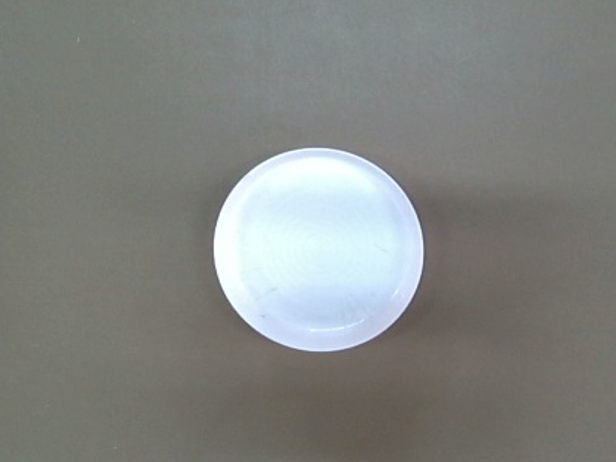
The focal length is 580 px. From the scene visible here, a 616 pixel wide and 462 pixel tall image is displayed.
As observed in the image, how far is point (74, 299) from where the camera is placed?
0.566 m

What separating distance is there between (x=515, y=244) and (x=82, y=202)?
392 mm

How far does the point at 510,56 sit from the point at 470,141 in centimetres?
7.6

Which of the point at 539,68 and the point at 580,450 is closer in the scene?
the point at 539,68

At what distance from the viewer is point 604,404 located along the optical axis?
0.530 m

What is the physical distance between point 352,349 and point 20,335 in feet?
1.051

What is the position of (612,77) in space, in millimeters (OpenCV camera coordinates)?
(256, -130, 474)

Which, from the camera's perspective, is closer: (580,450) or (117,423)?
(580,450)

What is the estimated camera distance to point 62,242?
555 mm

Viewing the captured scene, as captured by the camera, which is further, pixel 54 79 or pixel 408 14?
pixel 54 79

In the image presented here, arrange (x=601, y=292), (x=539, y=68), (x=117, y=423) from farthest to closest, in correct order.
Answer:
(x=117, y=423)
(x=601, y=292)
(x=539, y=68)

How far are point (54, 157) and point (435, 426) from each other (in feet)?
1.424

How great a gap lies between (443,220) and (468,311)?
9.1cm

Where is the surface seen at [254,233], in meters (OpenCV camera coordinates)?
(-0.046, 0.004, 0.526)

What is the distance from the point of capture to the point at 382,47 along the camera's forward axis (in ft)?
1.609

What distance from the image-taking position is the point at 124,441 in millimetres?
592

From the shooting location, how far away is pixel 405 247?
20.12 inches

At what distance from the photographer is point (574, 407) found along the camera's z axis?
0.534 metres

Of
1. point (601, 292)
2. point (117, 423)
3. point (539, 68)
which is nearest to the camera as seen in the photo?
point (539, 68)

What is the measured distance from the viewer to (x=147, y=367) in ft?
1.876

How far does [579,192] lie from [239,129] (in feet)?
0.994

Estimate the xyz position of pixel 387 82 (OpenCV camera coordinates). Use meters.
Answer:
(0.068, -0.124, 0.495)

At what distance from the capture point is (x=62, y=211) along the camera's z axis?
0.549 meters
